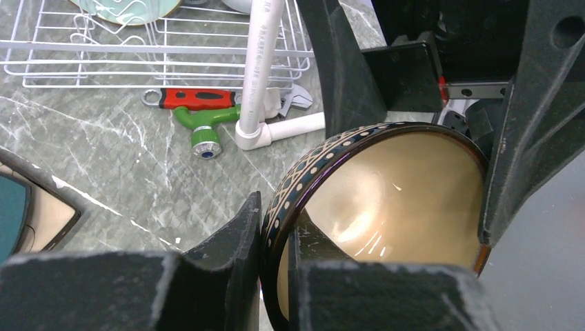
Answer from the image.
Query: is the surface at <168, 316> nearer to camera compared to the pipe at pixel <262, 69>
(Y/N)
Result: Y
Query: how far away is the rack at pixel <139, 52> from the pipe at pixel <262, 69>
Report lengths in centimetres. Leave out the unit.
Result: 29.0
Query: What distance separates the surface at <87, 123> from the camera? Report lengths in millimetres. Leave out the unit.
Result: 403
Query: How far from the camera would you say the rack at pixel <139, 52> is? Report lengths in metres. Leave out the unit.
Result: 0.465
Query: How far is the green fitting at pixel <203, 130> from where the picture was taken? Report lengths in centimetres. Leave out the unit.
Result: 39.7
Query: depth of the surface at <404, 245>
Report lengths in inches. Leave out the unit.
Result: 6.4
